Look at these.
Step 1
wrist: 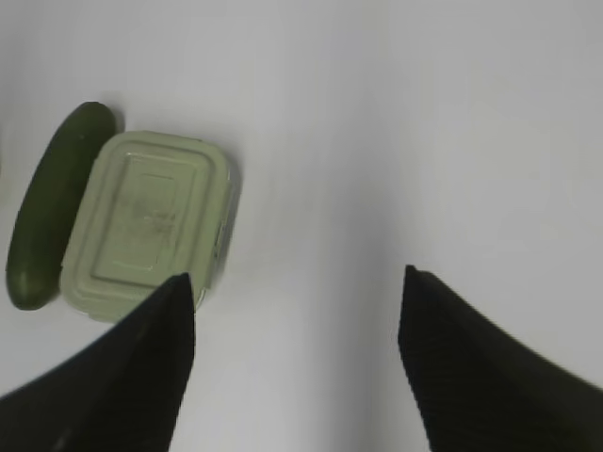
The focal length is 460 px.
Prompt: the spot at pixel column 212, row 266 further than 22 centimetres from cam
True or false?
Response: True

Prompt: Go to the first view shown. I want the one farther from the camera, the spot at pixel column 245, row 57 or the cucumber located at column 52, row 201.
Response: spot at pixel column 245, row 57

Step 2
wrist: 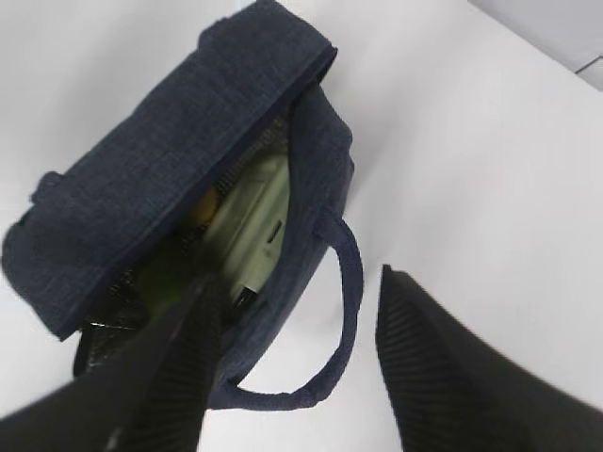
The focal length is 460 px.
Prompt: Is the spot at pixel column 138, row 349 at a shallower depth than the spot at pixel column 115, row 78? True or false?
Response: True

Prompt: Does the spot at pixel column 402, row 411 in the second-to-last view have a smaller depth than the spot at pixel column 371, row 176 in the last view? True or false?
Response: True

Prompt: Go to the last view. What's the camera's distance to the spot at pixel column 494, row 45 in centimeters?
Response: 45.8

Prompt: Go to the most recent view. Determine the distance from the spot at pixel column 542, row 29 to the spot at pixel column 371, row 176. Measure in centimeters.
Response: 22.0

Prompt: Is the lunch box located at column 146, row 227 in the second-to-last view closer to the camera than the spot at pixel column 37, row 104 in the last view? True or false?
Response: True

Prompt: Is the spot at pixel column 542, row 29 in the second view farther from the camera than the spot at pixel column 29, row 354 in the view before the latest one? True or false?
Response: True

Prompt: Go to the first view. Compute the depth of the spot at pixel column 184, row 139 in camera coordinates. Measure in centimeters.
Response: 36.5

